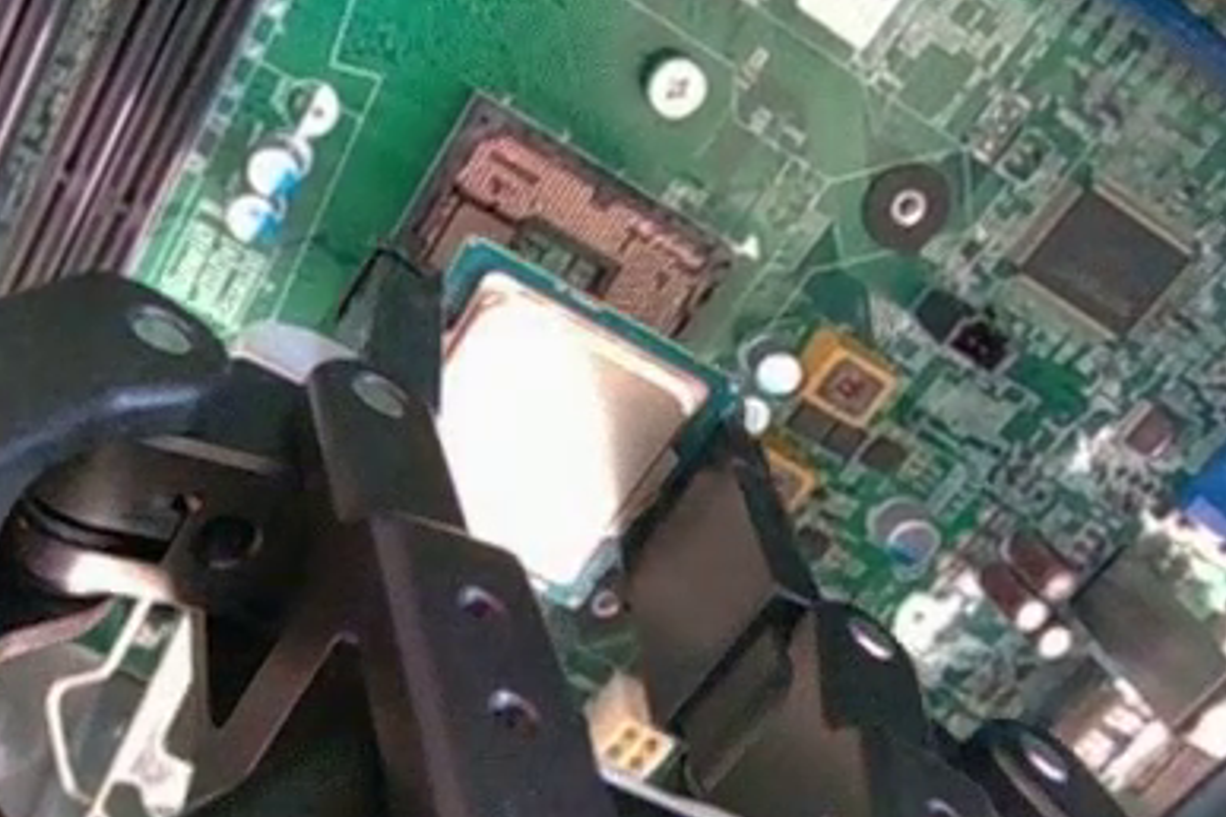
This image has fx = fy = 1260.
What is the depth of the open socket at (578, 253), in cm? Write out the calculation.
Actual size ≈ 4.2 cm
Edge pixels: (436, 165), (689, 322)
Apparent size = √((689 − 436)² + (322 − 165)²) = 298 px
Distance from the camera = focal length × actual size ÷ apparent size = 1260 × 4.2 ÷ 298 = 17.8 cm
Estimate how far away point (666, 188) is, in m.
0.171
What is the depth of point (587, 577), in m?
0.161
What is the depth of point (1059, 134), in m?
0.168
